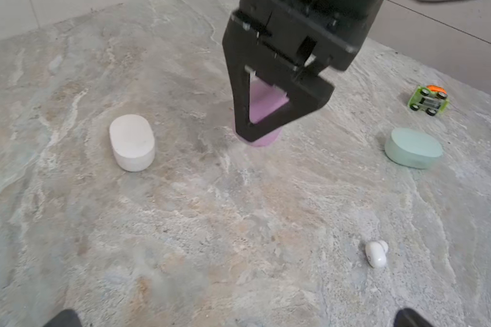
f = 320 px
From where the picture was taken, the small green toy car is about 446 millimeters away.
The width across the mint case works out to 61 millimeters.
Between the mint case and the white earbuds, the one that comes first in depth is the white earbuds.
